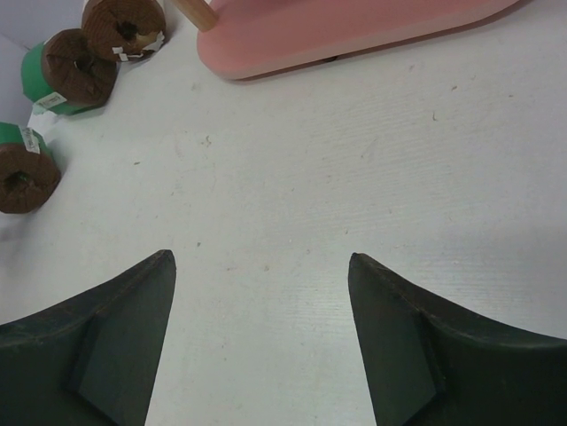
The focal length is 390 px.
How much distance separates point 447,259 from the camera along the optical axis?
277mm

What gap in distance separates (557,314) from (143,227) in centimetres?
40.9

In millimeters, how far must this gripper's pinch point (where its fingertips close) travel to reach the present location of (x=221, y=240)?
249

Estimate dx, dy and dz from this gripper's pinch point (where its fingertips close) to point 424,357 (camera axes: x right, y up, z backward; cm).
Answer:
(3.8, -1.1, 7.0)

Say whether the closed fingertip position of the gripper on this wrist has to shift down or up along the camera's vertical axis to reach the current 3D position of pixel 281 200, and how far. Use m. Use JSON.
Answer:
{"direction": "up", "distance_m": 0.030}

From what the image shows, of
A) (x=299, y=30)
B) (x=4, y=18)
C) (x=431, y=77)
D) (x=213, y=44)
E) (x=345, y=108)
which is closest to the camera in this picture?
(x=431, y=77)

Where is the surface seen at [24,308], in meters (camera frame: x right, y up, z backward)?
(-0.383, -0.141, -0.548)

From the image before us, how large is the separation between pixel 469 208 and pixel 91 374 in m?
0.270

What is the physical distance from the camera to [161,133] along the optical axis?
0.510 metres

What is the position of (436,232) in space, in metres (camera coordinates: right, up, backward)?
(0.112, -0.014, -0.287)

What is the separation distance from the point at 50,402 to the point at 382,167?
30.0 centimetres

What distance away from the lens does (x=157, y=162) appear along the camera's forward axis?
19.43 inches

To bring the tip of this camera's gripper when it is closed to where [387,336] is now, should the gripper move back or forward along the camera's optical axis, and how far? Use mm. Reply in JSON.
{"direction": "back", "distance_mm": 47}

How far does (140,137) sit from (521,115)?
452mm

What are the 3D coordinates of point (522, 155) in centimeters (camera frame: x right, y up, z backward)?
(16.7, 4.0, -27.4)

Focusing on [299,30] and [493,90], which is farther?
[299,30]

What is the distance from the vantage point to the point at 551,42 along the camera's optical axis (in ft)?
0.950

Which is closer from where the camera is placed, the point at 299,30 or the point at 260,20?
the point at 299,30

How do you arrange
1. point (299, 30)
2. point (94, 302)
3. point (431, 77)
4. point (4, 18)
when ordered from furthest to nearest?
1. point (4, 18)
2. point (299, 30)
3. point (431, 77)
4. point (94, 302)

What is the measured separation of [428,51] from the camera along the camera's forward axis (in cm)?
34.1

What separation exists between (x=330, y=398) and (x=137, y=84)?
51.8cm

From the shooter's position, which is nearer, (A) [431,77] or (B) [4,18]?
(A) [431,77]

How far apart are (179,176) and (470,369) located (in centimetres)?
43.5

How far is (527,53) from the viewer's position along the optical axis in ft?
0.969

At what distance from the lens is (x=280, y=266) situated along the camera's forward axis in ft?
1.137

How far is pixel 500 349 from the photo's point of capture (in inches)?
2.16

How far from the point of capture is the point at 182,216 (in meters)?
0.435
